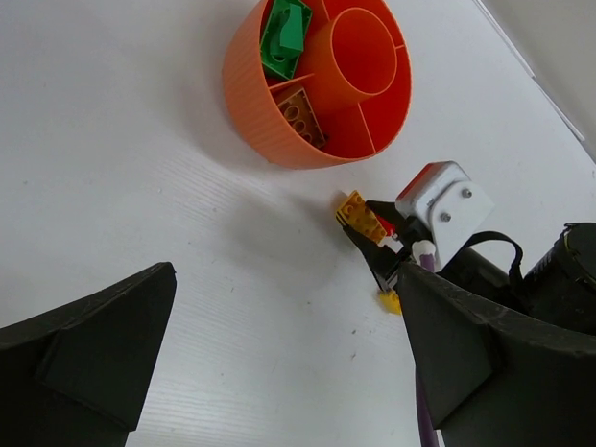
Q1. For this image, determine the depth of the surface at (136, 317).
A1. 0.116 m

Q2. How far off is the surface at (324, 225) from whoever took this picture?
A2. 0.391 m

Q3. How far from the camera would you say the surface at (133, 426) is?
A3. 0.114 m

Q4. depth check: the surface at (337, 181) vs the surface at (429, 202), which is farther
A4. the surface at (337, 181)

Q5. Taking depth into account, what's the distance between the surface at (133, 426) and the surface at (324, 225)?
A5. 0.294 m

